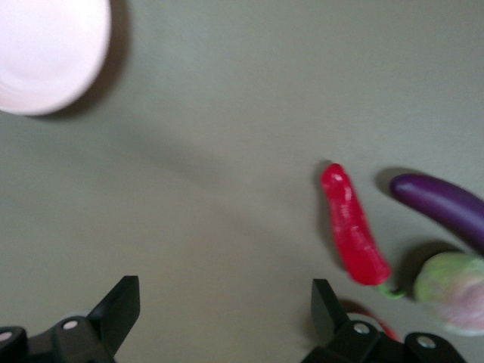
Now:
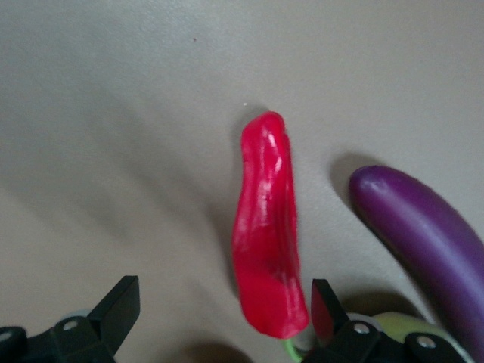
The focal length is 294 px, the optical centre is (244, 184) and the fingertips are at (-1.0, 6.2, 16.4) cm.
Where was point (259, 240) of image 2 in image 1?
[349, 234]
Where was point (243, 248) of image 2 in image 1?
[341, 241]
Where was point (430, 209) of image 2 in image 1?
[442, 190]
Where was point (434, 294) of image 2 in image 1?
[463, 235]
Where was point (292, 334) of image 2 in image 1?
[382, 281]
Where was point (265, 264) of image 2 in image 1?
[356, 246]
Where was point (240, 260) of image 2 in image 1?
[341, 248]
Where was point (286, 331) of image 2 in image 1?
[378, 280]
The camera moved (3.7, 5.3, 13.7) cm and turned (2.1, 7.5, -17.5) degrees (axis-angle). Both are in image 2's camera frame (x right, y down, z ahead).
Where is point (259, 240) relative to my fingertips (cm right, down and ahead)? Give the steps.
In image 1: (349, 234)
Lens distortion: small
With the camera's turn undone = (349, 234) rotated by (-2.1, -7.5, 17.5) degrees = (288, 266)
Disparity in x = 288 − 259 = 29 px
Pixels from centre = 288 − 244 = 44 px
Depth = (focal length × move right − pixels from centre × move ahead) ÷ disparity = (294 × 3.7 − 44 × 13.7) ÷ 29 = (1087.8 − 602.8) ÷ 29 = 485 ÷ 29 = 16.7 cm
Right of the camera = (x − centre x) × depth ÷ focal length = (259 − 244) × 16.7 ÷ 294 = 0.9 cm
Down from the camera = (y − centre y) × depth ÷ focal length = (240 − 184) × 16.7 ÷ 294 = 3.2 cm
From the fingertips = (right, down, depth) − fingertips = (0.9, 3.2, 16.7) − (-1.0, 6.2, 16.4) = (1.9, -3.0, 0.3) cm
If I closed now, would that point be between the fingertips? no
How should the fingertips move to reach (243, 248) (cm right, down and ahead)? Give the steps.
In image 1: (341, 241)
Lens distortion: small
With the camera's turn undone = (341, 241) rotated by (-2.1, -7.5, 17.5) degrees = (279, 271)
Disparity in x = 279 − 243 = 36 px
Pixels from centre = 279 − 244 = 35 px
Depth = (focal length × move right − pixels from centre × move ahead) ÷ disparity = (294 × 3.7 − 35 × 13.7) ÷ 36 = (1087.8 − 479.5) ÷ 36 = 608.3 ÷ 36 = 16.9 cm
Right of the camera = (x − centre x) × depth ÷ focal length = (243 − 244) × 16.9 ÷ 294 = -0.1 cm
Down from the camera = (y − centre y) × depth ÷ focal length = (248 − 184) × 16.9 ÷ 294 = 3.7 cm
From the fingertips = (right, down, depth) − fingertips = (-0.1, 3.7, 16.9) − (-1.0, 6.2, 16.4) = (0.9, -2.5, 0.5) cm
If I closed now, would that point be between the fingertips? no
